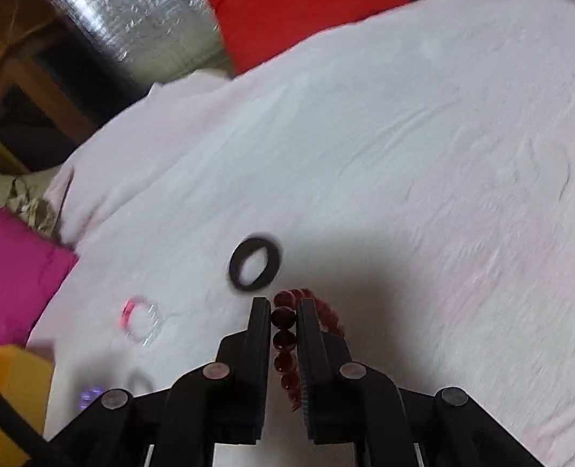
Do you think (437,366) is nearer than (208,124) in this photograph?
Yes

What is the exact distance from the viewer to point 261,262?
253 mm

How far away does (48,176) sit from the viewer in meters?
0.746

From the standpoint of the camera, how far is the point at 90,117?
79.3cm

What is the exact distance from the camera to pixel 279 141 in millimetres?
346

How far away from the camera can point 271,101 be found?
1.390ft

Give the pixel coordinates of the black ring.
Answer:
(254, 264)

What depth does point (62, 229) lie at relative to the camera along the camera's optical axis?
58.0 centimetres

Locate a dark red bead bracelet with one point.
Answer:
[284,334]

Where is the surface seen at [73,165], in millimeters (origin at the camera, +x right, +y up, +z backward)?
(-449, 140, -580)

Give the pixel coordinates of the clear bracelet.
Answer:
(139, 319)

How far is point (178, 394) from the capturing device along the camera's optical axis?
0.223 ft

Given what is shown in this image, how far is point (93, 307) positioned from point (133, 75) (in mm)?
813

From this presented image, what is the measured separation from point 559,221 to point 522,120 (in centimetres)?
9.7

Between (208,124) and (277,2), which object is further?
(277,2)

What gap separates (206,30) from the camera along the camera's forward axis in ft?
2.549

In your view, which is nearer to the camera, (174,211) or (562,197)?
(562,197)

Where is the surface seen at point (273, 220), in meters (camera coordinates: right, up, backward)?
(-0.011, 0.011, -0.273)

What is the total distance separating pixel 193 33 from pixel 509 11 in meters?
0.791

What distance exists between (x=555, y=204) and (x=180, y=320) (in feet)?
0.968
